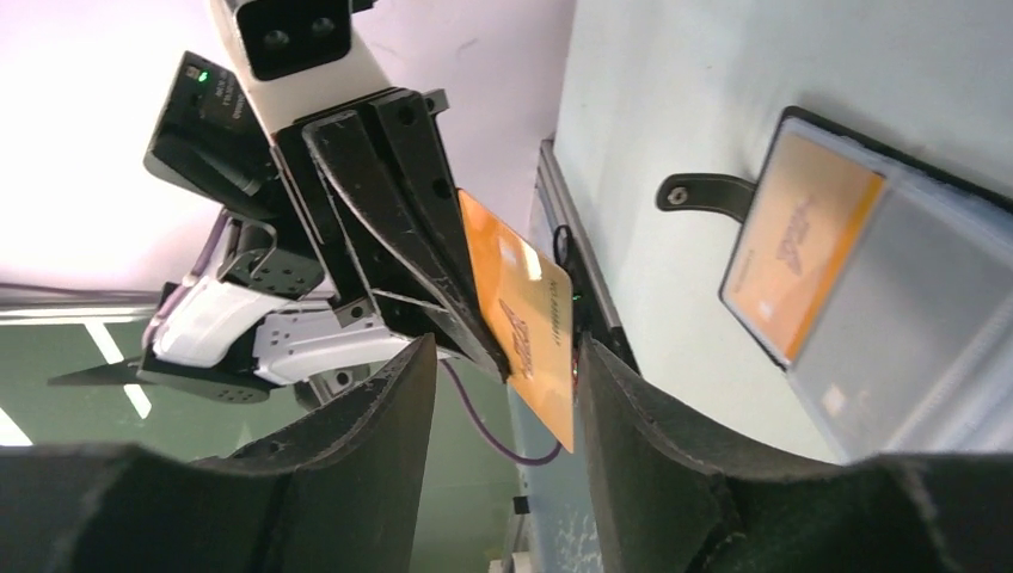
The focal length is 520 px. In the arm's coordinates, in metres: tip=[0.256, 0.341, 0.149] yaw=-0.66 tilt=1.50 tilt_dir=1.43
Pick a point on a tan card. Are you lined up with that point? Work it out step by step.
Tan card: at (817, 193)
Where the gripper would land if lowered vertically: (886, 346)
Error right in the image: about -0.026 m
Error up in the image: about 0.061 m
Image right, in the arm's axes = (cos(yaw), sin(yaw)) = (cos(-0.66), sin(-0.66)) = (0.790, -0.613)
Image up, in the arm's axes = (-sin(yaw), cos(yaw)) = (0.613, 0.790)
Move = error right * image right + error up * image up = -0.026 * (0.790, -0.613) + 0.061 * (0.613, 0.790) = (0.017, 0.064) m
New position = tip + move = (0.256, 0.341) + (0.017, 0.064) = (0.273, 0.405) m
Distance to move = sqrt(0.017^2 + 0.064^2) = 0.066 m
Lined up (within 0.02 m)? 0.066 >= 0.02, so no
